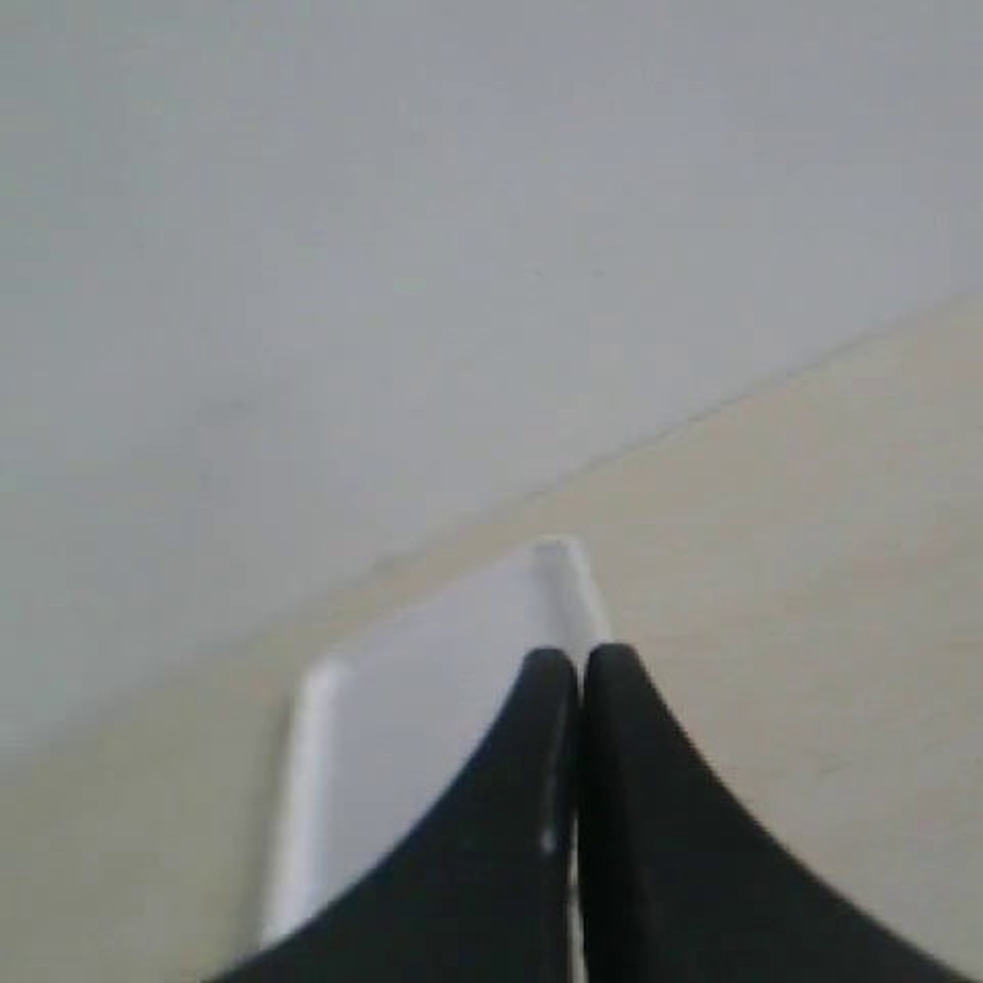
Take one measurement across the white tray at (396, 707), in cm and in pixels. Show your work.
Physical span ≈ 22.1 cm
Edge pixels: (276, 831), (577, 540)
Span in pixels = √((577 − 276)² + (831 − 540)²) = 419 px
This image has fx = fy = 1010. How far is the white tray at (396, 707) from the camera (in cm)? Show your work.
Depth = focal length × physical span ÷ span in pixels = 1010 × 22.1 ÷ 419 = 53.3 cm
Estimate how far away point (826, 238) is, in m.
0.642
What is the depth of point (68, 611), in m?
0.723
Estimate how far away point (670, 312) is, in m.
0.657
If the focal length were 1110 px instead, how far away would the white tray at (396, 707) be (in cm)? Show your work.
Depth = focal length × physical span ÷ span in pixels = 1110 × 22.1 ÷ 419 = 58.5 cm
